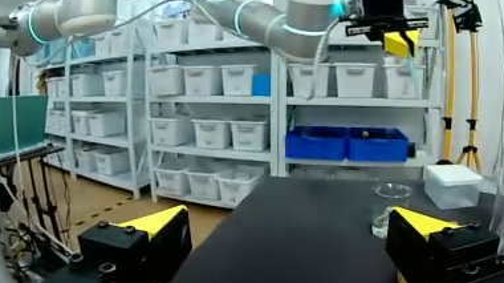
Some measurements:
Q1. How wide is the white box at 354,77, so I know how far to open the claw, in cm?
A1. 25 cm.

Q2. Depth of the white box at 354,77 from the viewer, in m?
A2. 1.85 m.

